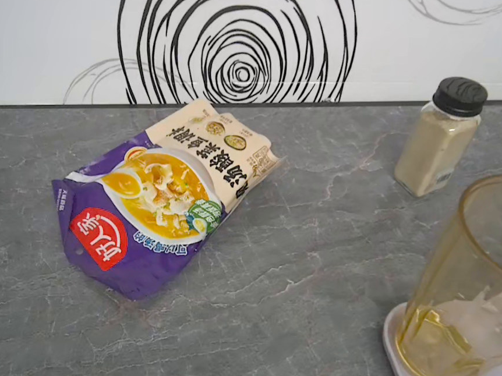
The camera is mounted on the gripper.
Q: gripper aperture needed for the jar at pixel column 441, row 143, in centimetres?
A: about 5.4 centimetres
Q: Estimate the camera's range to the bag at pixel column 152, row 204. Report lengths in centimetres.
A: about 39.5 centimetres
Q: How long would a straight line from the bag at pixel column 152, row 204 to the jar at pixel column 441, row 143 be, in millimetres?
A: about 284 millimetres
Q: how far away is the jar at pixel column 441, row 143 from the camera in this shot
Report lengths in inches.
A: about 14.7 inches
